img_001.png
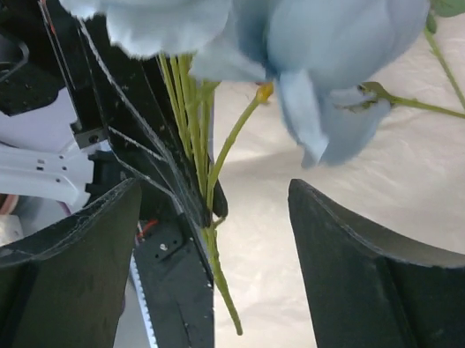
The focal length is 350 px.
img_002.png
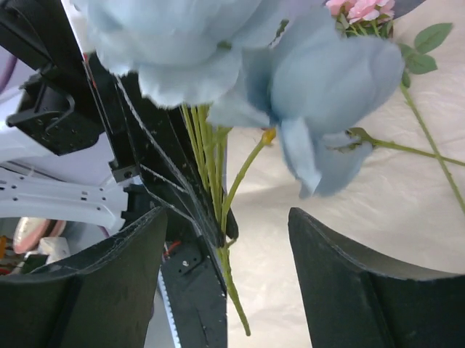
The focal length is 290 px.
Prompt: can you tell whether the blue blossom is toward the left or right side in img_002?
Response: right

